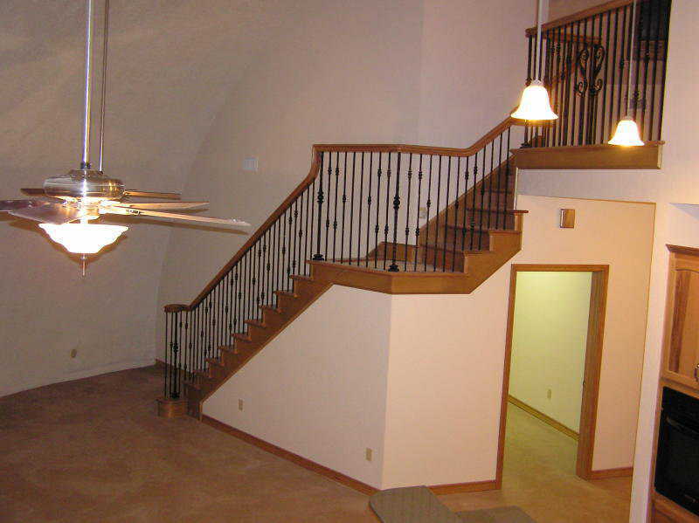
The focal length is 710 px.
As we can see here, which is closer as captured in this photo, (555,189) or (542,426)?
(555,189)

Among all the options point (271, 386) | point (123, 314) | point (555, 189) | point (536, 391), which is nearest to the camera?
point (555, 189)

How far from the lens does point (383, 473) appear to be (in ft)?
20.4

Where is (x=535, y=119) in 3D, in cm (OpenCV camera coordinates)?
(114, -88, 435)

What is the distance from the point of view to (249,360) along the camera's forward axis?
24.7ft

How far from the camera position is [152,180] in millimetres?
9617

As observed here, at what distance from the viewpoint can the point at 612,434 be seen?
707cm

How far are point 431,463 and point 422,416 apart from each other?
45 cm

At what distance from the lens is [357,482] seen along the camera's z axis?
6438 mm

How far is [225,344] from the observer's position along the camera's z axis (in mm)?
8875

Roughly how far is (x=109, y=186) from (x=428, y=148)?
3622mm

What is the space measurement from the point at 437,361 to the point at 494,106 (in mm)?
3248

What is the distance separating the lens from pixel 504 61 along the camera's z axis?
7926 millimetres

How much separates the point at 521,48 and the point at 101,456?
6276mm

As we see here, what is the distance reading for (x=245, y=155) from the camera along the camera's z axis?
9188mm

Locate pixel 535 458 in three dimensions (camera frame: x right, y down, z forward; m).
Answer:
(1.94, 2.07, 7.39)

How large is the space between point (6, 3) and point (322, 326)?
3.99 metres

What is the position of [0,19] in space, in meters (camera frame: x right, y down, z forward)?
(-3.07, -2.13, 6.22)

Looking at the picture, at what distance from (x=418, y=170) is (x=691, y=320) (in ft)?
11.5

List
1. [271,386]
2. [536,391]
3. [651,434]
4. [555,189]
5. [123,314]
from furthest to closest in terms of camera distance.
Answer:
[123,314] > [536,391] > [271,386] > [555,189] > [651,434]

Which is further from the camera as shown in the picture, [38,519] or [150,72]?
[150,72]

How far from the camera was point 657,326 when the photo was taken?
16.7ft

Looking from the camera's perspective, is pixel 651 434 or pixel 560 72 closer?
pixel 651 434
